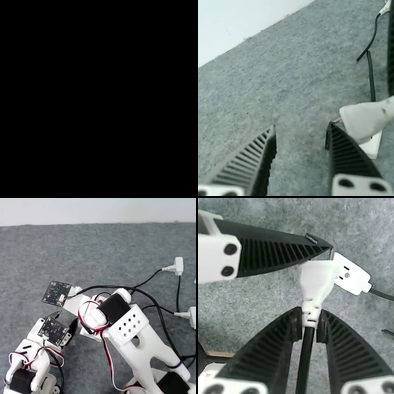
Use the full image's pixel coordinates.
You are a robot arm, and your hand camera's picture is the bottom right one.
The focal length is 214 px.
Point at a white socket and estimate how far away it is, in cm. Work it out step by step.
Pixel: (352, 277)
Edge pixels: (341, 287), (356, 264)
Size in pixels = √((356 - 341)² + (287 - 264)²) = 27 px
Physical size ≈ 3.0 cm
Distance = focal length · physical size / size in pixels = 214 · 3.0 / 27 = 23.8 cm
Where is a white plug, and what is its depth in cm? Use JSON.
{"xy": [316, 280], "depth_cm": 12.0}
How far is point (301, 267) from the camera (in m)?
0.126
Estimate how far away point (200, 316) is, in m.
0.248
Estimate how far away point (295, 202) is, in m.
0.230
